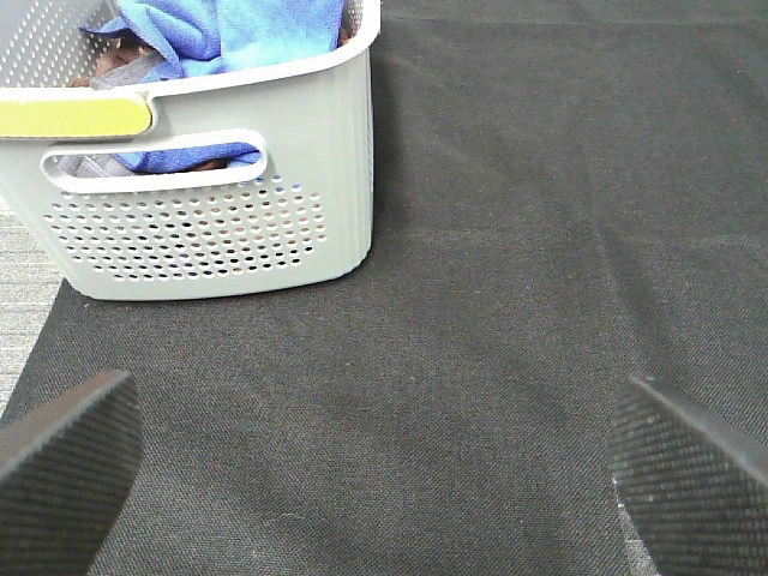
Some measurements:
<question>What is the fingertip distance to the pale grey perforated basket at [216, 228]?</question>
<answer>Estimated at 28.5 centimetres.</answer>
